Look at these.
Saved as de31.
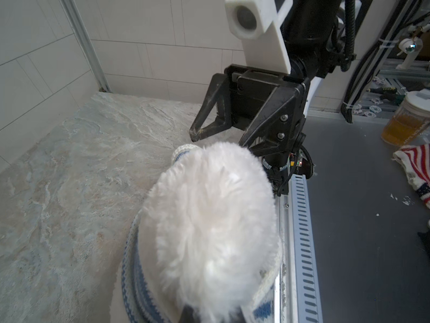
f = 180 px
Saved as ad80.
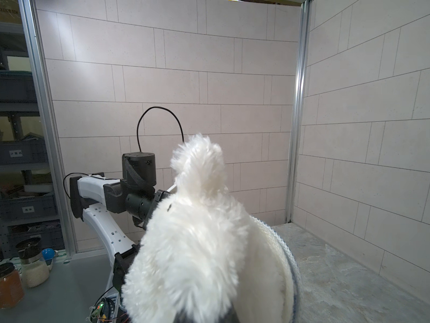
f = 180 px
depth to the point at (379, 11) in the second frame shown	25.1 inches
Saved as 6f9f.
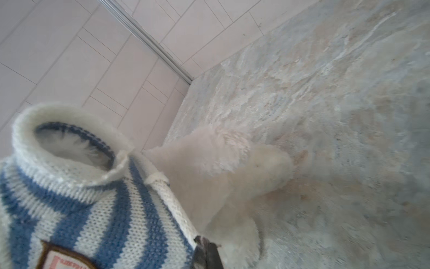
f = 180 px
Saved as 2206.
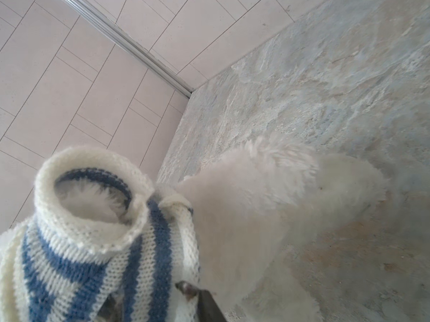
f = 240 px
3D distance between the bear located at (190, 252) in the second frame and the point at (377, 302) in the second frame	27.9 inches
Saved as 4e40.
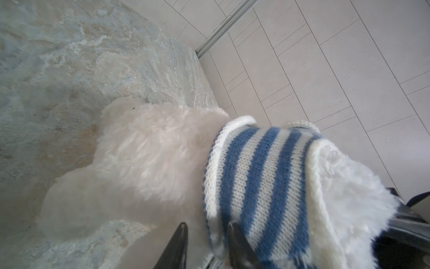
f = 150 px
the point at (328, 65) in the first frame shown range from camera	10.2 inches
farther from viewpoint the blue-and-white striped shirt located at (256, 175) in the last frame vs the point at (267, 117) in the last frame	the point at (267, 117) in the last frame
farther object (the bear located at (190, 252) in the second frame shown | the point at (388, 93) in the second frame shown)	the point at (388, 93) in the second frame shown
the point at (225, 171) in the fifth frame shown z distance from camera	3.6 inches
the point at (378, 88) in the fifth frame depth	19.6 inches
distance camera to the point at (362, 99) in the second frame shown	26.7 inches
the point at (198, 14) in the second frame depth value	30.2 inches
